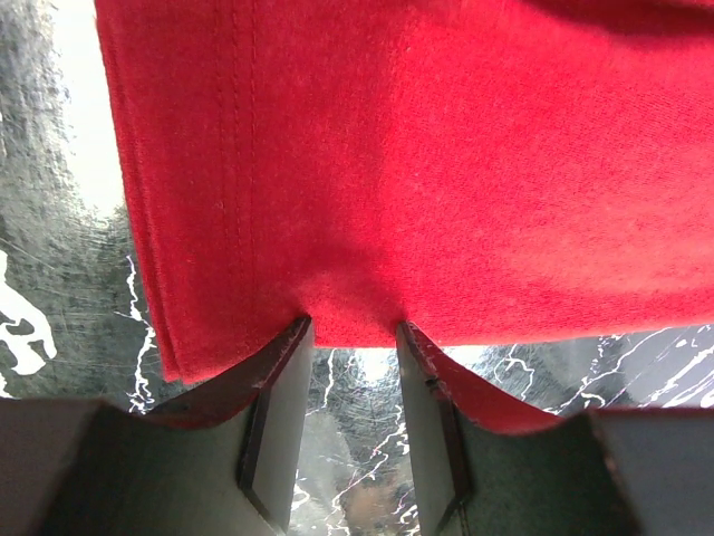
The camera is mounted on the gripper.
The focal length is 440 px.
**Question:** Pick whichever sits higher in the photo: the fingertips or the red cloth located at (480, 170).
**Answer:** In the photo, the red cloth located at (480, 170) appears higher than the fingertips.

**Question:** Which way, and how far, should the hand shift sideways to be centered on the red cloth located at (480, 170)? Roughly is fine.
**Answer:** About 4 cm right, I think.

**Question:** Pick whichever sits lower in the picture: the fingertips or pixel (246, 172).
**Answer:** The fingertips are lower in the picture.

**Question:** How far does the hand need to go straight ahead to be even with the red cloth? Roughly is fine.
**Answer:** I'd say 2 cm.

